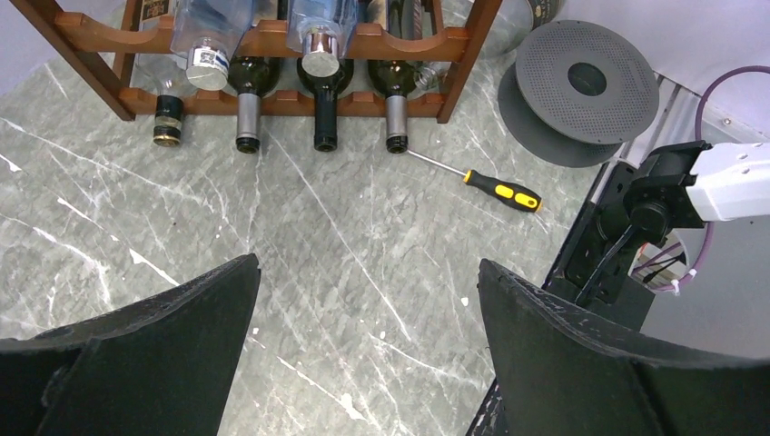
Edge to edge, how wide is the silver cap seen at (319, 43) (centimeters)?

Somewhere near 3 centimeters.

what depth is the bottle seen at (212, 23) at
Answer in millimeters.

Roughly 348 millimeters.

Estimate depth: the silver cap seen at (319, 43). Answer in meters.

The silver cap seen at (319, 43) sits about 0.35 meters away.

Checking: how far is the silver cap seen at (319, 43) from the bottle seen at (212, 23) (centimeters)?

Looks like 10 centimeters.

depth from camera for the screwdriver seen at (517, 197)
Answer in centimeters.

About 49 centimeters.

